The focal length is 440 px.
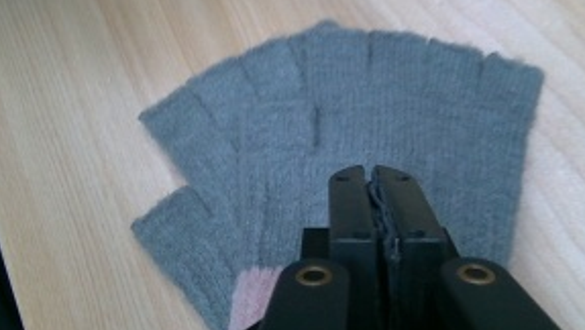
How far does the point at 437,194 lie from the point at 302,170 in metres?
0.052

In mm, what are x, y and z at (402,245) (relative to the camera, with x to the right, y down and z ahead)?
(19, 14, 73)

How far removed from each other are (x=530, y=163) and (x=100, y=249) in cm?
17.9

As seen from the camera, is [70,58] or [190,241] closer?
[190,241]

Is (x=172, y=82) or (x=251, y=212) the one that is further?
(x=172, y=82)

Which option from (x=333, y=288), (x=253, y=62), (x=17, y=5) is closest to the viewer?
(x=333, y=288)

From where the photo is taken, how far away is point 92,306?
18.9cm

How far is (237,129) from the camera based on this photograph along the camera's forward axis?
0.183m

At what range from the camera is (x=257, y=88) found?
0.187 meters

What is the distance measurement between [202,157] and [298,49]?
0.198 ft

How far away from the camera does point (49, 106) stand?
216 millimetres

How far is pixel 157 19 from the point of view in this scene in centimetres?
21.5

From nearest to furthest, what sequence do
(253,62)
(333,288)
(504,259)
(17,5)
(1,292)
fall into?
(333,288) < (504,259) < (253,62) < (1,292) < (17,5)

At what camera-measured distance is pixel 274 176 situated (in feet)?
0.569

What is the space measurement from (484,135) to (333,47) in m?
0.071

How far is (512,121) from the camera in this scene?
16.3 cm

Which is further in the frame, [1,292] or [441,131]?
[1,292]

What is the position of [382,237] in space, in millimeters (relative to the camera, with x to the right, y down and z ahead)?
(17, 14, 82)

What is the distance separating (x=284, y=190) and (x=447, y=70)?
0.261 ft

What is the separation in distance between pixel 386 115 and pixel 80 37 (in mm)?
152

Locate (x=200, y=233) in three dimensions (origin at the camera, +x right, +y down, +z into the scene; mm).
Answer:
(-35, 27, 175)

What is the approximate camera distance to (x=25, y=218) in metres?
0.205

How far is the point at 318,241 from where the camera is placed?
8.8 centimetres
